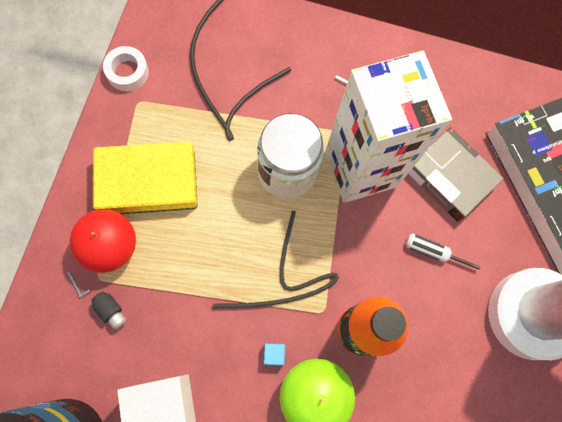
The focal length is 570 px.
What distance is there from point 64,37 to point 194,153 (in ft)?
4.235

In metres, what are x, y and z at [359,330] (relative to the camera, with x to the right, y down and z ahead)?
(0.074, 0.112, 0.535)

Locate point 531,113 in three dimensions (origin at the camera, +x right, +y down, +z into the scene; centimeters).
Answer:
(30.3, -11.7, 68.3)

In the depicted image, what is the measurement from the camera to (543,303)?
0.567m

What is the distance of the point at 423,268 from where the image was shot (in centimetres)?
66.4

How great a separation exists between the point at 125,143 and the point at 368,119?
1.082ft

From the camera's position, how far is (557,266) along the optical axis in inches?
26.27

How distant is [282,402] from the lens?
22.72 inches

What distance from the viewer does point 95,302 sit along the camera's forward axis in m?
0.618

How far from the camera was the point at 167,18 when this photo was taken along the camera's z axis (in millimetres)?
731

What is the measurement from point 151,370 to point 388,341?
0.874 ft

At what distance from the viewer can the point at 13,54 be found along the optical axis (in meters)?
1.726

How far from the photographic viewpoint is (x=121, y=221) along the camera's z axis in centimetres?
61.1

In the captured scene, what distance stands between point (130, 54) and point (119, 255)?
0.256m

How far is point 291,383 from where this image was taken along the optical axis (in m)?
0.571

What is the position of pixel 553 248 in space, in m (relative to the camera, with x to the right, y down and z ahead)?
(0.318, 0.044, 0.661)
